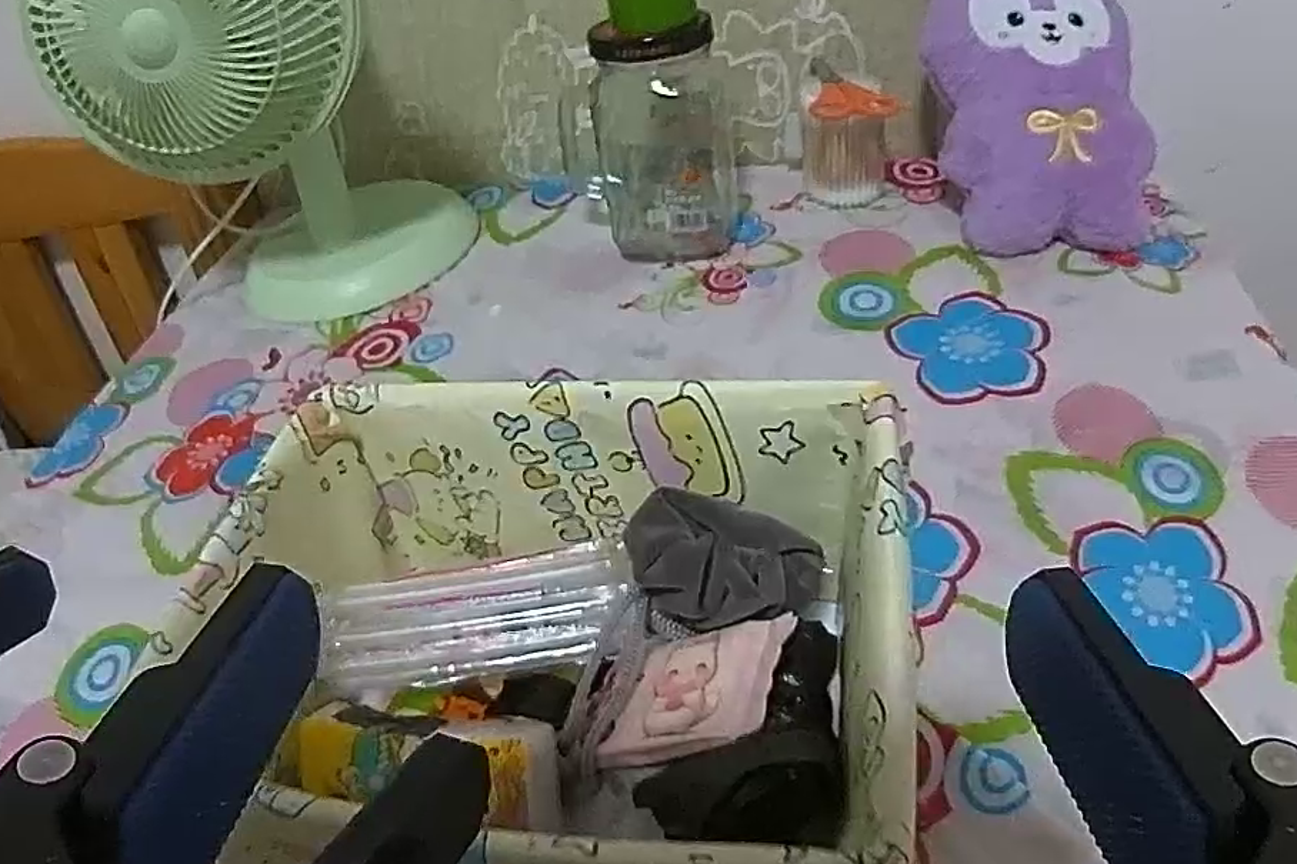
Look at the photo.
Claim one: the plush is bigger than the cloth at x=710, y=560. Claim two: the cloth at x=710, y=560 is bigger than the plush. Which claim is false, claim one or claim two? claim two
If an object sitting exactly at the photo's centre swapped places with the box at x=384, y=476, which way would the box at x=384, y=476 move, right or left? right
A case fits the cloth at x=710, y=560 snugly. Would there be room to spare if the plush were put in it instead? no
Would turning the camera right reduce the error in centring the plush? yes
